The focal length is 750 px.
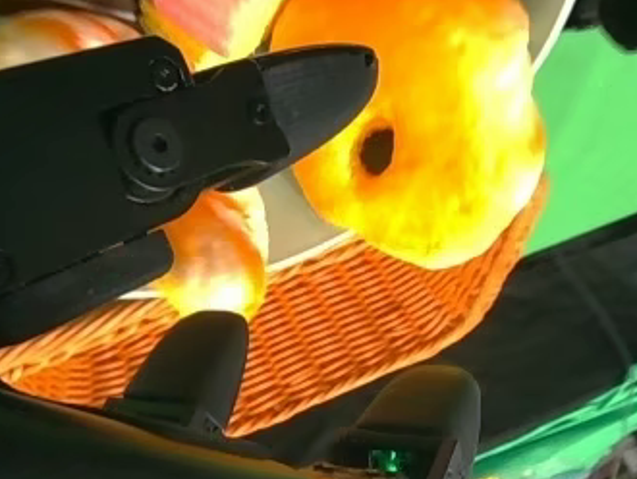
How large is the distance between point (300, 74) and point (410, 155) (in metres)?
0.114

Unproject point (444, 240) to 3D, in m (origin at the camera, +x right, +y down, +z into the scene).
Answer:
(0.043, 0.001, 0.253)

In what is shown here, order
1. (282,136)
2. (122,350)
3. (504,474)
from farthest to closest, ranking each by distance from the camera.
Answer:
(504,474), (122,350), (282,136)

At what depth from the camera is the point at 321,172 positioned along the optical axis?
268mm

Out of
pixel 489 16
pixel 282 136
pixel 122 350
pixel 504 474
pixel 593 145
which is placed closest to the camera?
pixel 282 136

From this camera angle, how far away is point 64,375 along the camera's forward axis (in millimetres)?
407

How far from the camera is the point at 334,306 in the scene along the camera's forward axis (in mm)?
485

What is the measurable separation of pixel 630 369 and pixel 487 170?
0.853 meters

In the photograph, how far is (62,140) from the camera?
10.6 cm

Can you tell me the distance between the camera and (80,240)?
10.8 centimetres

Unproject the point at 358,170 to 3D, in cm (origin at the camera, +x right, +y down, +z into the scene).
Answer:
(1.4, -2.3, 26.3)

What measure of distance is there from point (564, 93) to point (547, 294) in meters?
0.626

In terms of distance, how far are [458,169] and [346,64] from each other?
4.08 inches

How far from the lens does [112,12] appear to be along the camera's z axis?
23.3cm

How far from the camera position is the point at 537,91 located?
463 millimetres

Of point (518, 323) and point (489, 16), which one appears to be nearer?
point (489, 16)

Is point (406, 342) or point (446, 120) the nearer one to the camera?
point (446, 120)

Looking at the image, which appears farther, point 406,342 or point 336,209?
point 406,342

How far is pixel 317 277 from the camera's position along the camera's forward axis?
0.490m

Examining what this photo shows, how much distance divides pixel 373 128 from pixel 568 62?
249 millimetres

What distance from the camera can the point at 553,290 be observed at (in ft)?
3.480

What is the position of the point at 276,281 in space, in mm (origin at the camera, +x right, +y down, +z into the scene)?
(-26, 27, 484)

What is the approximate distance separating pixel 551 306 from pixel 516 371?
11.7 centimetres
